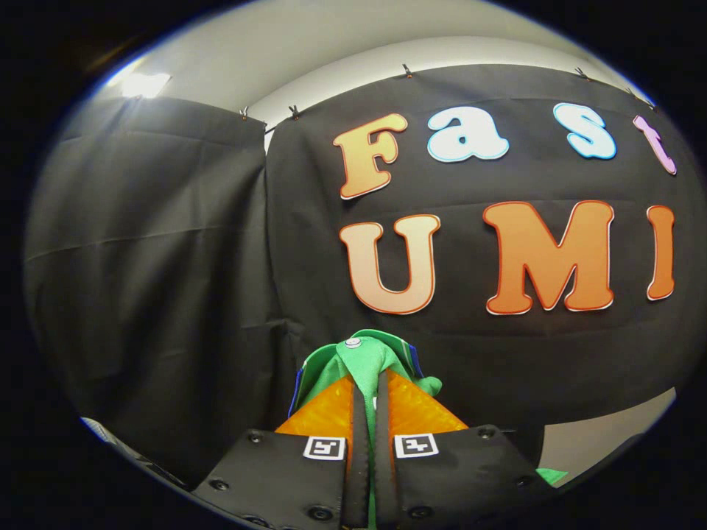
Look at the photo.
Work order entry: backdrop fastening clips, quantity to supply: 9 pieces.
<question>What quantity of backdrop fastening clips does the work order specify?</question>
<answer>The work order specifies 9 pieces.</answer>
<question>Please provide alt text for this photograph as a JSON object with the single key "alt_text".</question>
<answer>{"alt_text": "Fisheye view of a gripper holding a green item in front of a dark backdrop decorated with large colourful letters."}</answer>
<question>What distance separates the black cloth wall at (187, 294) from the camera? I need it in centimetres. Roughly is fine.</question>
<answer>It's about 57 cm away.</answer>
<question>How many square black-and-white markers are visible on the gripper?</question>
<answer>There are two square black-and-white markers on the gripper.</answer>
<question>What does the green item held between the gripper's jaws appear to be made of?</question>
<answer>Soft fabric</answer>
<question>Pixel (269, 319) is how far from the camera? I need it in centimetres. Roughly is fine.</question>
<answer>About 80 cm from the camera.</answer>
